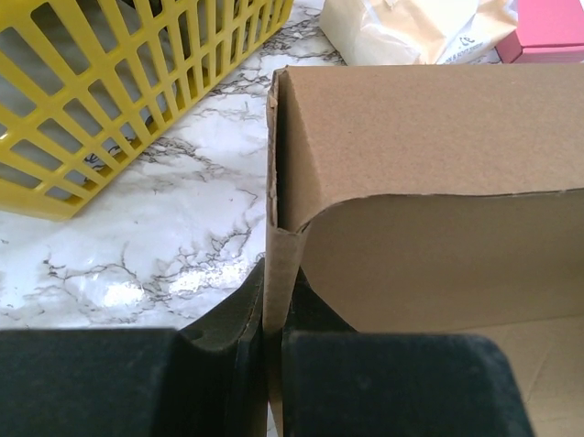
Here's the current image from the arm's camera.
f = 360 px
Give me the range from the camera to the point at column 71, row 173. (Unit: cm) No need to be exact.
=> I'd estimate 22cm.
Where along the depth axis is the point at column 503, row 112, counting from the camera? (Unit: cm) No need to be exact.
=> 9cm or so.
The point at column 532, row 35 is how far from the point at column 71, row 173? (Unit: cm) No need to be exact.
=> 39cm or so.
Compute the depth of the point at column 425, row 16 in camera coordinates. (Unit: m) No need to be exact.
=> Depth: 0.26m.
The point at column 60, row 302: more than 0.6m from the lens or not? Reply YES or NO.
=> NO.
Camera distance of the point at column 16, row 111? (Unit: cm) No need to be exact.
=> About 15cm from the camera.
